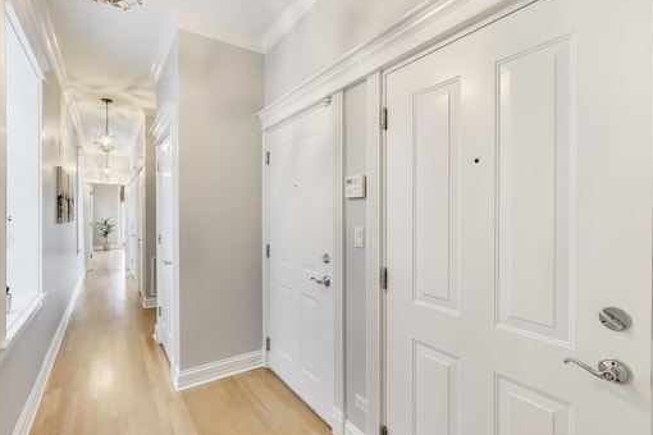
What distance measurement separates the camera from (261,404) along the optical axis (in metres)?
2.26

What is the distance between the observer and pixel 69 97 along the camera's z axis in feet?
12.5

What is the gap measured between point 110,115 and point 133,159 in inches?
50.0

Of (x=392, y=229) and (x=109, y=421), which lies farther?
(x=109, y=421)

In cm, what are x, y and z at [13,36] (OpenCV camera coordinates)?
(-193, -111, 192)

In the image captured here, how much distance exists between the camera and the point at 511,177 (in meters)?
1.16

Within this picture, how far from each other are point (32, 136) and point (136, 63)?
134 cm

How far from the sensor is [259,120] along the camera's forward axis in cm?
281

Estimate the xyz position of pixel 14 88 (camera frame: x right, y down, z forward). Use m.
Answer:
(-2.26, -0.93, 2.25)

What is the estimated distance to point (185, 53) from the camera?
8.29 ft

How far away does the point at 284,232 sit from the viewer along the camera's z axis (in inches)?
100

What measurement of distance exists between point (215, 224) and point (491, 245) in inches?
81.8

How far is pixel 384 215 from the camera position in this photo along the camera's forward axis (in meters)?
1.66

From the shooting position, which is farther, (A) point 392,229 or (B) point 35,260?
(B) point 35,260

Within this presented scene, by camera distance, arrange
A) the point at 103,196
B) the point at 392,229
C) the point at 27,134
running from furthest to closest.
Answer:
the point at 103,196
the point at 27,134
the point at 392,229

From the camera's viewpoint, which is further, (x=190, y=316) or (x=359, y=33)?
(x=190, y=316)

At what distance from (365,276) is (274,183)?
49.6 inches

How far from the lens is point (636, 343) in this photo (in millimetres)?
881

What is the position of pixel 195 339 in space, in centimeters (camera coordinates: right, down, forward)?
(-106, 98, 251)

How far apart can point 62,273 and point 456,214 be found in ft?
13.7

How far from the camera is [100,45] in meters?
2.88

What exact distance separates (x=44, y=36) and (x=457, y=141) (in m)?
3.13

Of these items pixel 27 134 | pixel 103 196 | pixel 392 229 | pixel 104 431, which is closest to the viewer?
pixel 392 229
